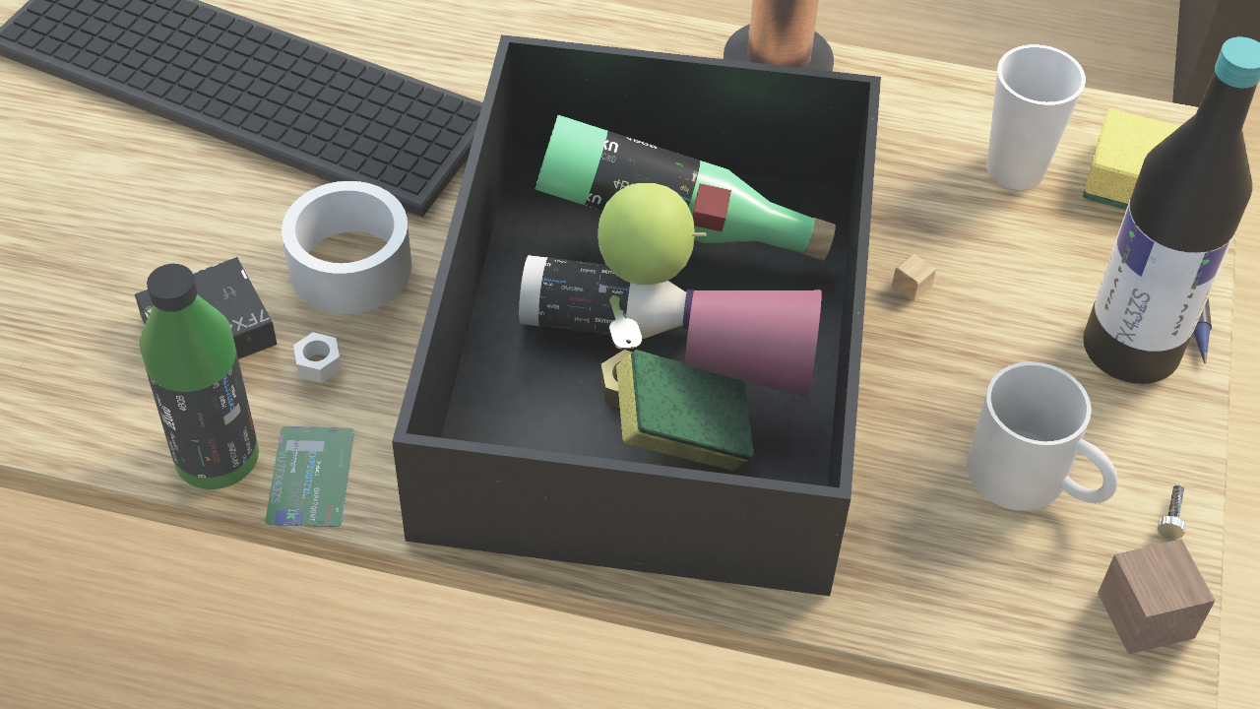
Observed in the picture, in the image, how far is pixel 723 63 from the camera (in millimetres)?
1415

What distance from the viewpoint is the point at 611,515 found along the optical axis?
1.214 m

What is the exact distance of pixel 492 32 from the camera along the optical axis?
5.276 feet

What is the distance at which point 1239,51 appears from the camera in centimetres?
116.8

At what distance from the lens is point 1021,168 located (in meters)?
1.482

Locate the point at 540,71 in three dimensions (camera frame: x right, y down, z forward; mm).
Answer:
(-71, -226, 1444)

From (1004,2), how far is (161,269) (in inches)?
76.24

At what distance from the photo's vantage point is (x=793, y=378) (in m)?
1.279

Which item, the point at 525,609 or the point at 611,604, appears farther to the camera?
the point at 525,609

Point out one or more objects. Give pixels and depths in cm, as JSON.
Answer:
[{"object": "key", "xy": [623, 328], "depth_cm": 134.0}, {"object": "nut", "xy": [317, 348], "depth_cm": 137.1}]

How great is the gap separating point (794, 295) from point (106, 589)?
1.158 meters

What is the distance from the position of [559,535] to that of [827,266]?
34.6 cm

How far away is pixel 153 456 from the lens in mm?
1315

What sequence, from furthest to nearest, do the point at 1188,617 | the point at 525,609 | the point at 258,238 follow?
the point at 525,609, the point at 258,238, the point at 1188,617

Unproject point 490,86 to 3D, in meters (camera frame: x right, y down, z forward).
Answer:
(-0.107, -0.206, 1.392)

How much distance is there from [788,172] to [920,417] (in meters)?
0.256

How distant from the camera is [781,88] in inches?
56.02

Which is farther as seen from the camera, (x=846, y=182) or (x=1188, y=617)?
(x=846, y=182)
